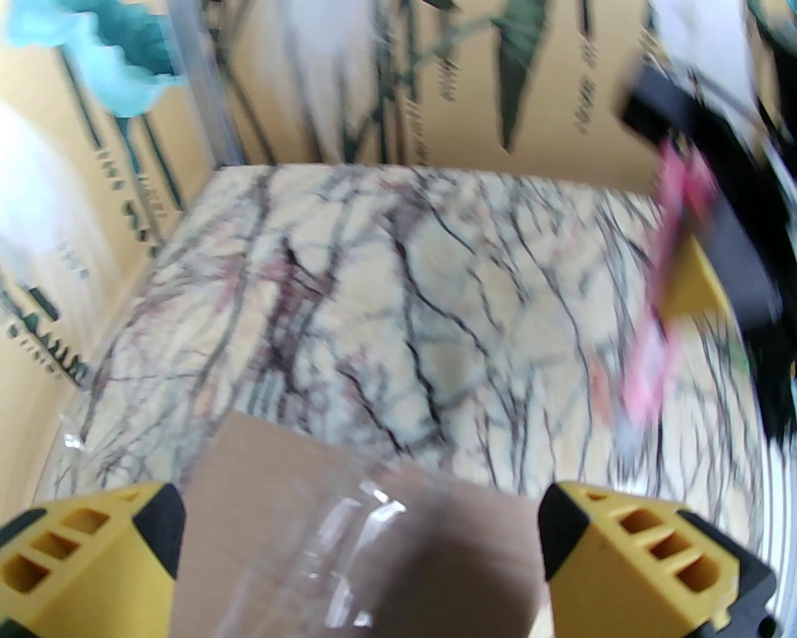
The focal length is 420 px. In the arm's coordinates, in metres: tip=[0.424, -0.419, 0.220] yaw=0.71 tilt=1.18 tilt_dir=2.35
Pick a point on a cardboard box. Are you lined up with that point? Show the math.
Cardboard box: at (281, 479)
Where the gripper would land if lowered vertically: (394, 560)
Gap right in the picture ≈ -0.028 m
Gap up in the picture ≈ 0.017 m
Picture right, in the arm's axes = (cos(yaw), sin(yaw)) = (cos(0.71), sin(0.71)) = (0.758, 0.652)
Picture up, in the arm's axes = (-sin(yaw), cos(yaw)) = (-0.652, 0.758)
Move = gap right · picture right + gap up · picture up = -0.028 · (0.758, 0.652) + 0.017 · (-0.652, 0.758) = (-0.032, -0.005) m
Goal = tip + move = (0.424, -0.419) + (-0.032, -0.005) = (0.392, -0.424) m
Distance to move = √((-0.032)² + (-0.005)²) = 0.032 m
Lined up (within 0.02 m)? 0.032 ≥ 0.02, so no
